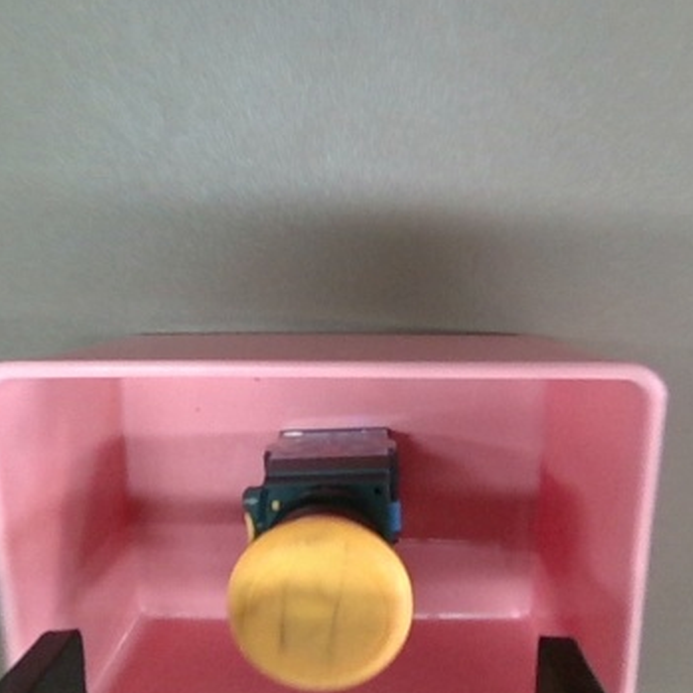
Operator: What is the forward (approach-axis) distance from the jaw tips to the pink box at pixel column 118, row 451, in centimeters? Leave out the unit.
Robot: 7.1
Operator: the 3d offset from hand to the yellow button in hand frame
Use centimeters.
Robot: 0.1 to the right, 1.6 up, 0.1 back
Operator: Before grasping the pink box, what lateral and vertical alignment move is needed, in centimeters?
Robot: 6.3 to the left, 2.9 up
